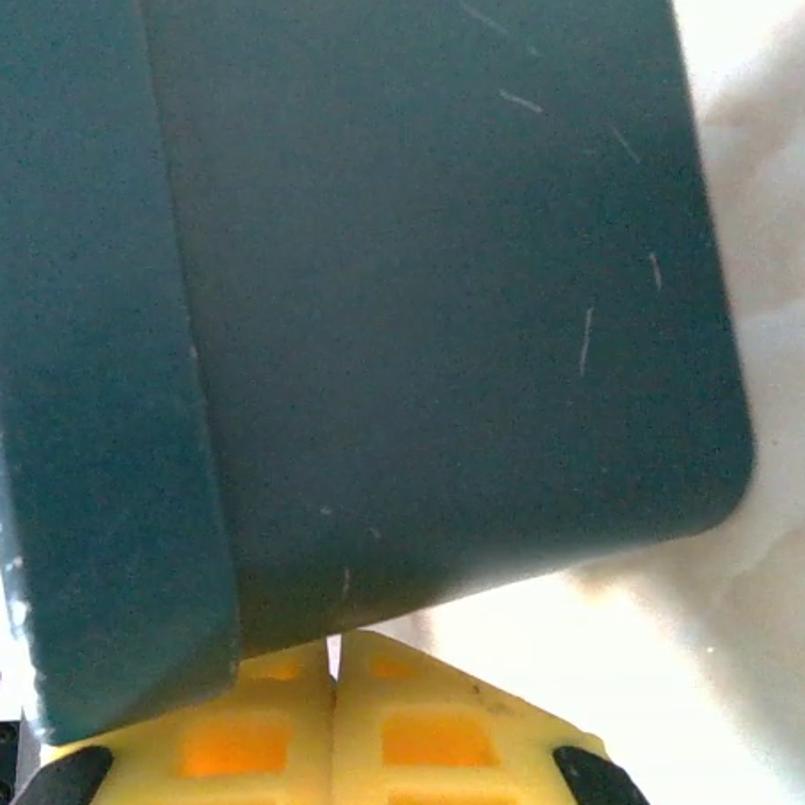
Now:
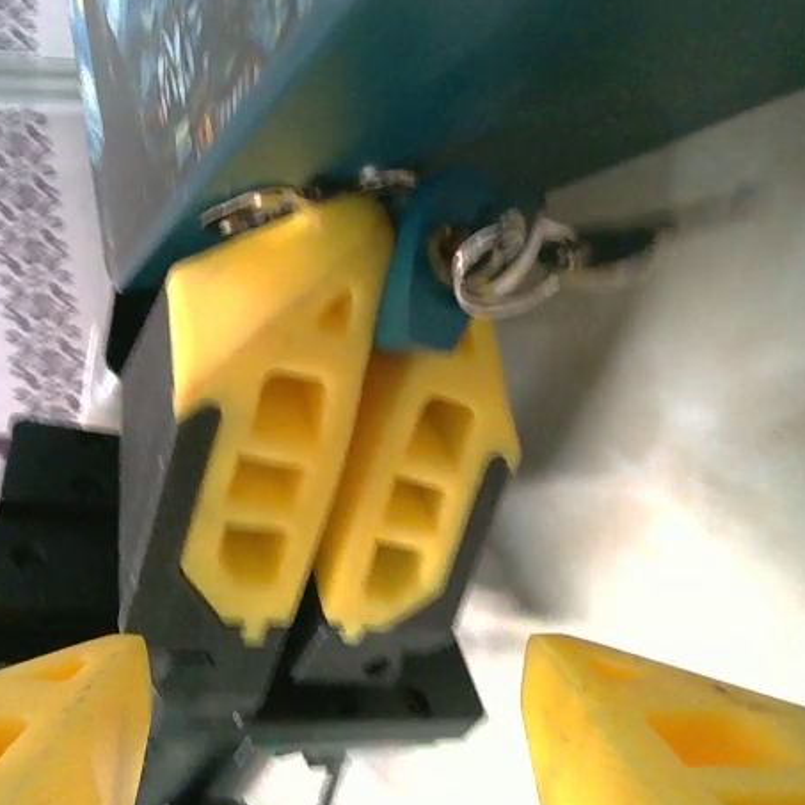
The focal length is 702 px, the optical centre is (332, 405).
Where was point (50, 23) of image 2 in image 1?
hidden
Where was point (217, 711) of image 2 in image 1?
out of view
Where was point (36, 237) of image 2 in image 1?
hidden
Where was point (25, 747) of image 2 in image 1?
on the gripper
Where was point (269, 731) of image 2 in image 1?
out of view
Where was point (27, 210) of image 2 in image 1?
hidden
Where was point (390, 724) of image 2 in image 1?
out of view
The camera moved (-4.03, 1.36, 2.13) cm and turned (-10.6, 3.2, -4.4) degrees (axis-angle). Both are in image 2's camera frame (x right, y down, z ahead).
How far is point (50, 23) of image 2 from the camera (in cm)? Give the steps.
Same point in image 1: hidden, so can't triangulate
Depth ~ 68.4 cm
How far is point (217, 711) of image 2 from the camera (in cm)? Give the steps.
Same point in image 1: out of view, so can't triangulate
Depth ~ 10.9 cm
